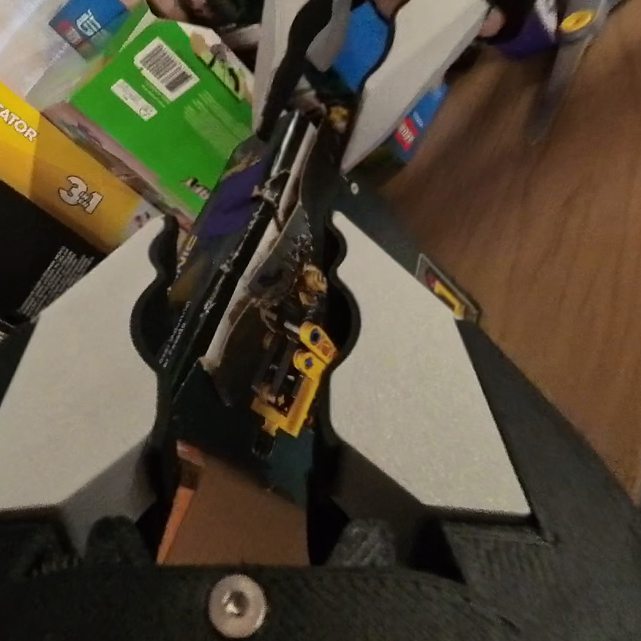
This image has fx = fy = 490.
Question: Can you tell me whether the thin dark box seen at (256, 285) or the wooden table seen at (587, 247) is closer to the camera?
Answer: thin dark box

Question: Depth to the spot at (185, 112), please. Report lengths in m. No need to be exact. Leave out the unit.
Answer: 0.28

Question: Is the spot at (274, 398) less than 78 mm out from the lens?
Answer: no

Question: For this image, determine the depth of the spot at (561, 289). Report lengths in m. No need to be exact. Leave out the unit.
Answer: 0.25

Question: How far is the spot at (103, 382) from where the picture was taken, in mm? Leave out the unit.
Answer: 78

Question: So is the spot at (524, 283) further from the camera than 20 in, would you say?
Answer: no

